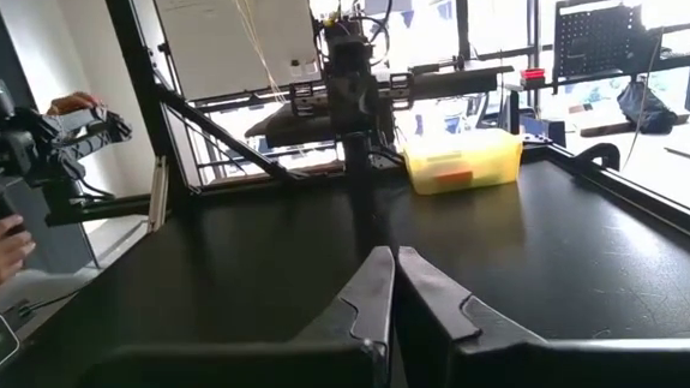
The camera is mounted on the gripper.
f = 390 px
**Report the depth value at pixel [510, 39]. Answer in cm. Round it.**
around 272 cm

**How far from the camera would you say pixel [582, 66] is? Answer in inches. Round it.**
around 84 in

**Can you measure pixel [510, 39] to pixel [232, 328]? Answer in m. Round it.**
around 2.93 m

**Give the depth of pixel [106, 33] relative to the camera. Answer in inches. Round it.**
around 96 in

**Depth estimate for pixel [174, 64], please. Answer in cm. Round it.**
around 269 cm

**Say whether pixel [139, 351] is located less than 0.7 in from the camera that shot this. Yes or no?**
no

